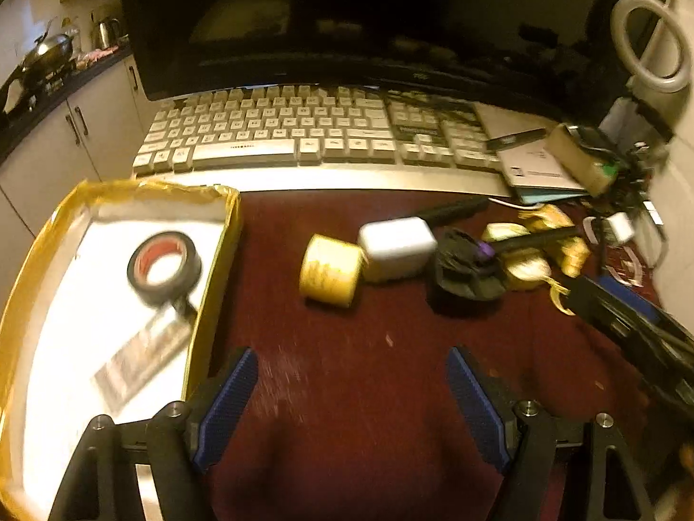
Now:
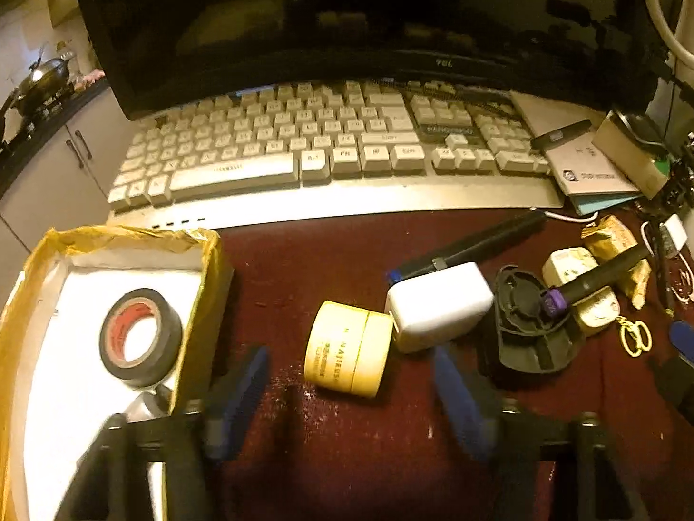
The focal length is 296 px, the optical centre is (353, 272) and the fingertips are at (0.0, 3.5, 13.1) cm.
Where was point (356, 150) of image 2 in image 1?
[343, 141]
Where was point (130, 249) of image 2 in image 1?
[159, 201]
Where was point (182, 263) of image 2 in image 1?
[204, 214]
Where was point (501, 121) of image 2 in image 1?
[463, 126]
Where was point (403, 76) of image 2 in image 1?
[385, 85]
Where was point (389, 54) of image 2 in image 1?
[375, 65]
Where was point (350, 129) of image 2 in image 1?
[339, 124]
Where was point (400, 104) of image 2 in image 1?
[380, 108]
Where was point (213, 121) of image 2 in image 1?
[228, 108]
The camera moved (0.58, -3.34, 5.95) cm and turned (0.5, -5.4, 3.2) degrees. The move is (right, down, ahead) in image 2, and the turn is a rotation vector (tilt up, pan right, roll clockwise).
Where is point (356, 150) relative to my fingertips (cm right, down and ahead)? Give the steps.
Match in image 1: (343, 141)
Lens distortion: small
Without the rotation = (343, 141) rotated by (-0.5, 5.4, -3.2) degrees = (364, 144)
Shift in x = 364 − 356 = 8 px, too small to triangulate
Depth by eye ≈ 20.7 cm
Right of the camera ≈ 0.2 cm
Down from the camera ≈ -9.1 cm
From the fingertips = (right, down, depth) − fingertips = (0.2, -9.1, 20.7) − (0.0, 3.5, 13.1) = (0.2, -12.6, 7.6) cm
Between the fingers? no
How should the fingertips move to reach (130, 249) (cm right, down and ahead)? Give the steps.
Match in image 1: (159, 201)
Lens distortion: too large to triangulate
Depth by eye ≈ 15.9 cm
Right of the camera ≈ -15.3 cm
Down from the camera ≈ -1.6 cm
From the fingertips = (right, down, depth) − fingertips = (-15.3, -1.6, 15.9) − (0.0, 3.5, 13.1) = (-15.3, -5.1, 2.8) cm
Between the fingers? no
